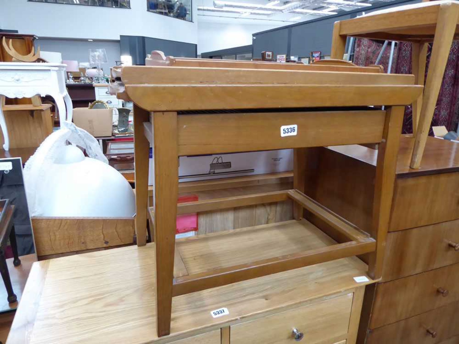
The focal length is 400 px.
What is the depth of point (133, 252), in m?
1.172
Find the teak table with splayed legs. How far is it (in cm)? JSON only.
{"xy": [259, 128], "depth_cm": 83.9}
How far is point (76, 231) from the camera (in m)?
1.170
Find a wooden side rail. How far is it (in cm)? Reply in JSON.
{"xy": [267, 97], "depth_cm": 81.1}
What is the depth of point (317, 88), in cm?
84.3
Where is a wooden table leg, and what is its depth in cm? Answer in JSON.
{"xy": [166, 213], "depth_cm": 82.2}
